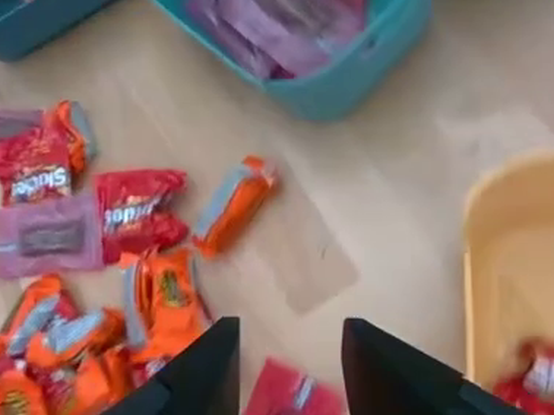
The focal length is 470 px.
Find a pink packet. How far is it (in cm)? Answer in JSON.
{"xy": [47, 233], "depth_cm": 38.2}
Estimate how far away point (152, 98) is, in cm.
38.2
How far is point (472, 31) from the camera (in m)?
0.305
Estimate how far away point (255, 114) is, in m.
0.347
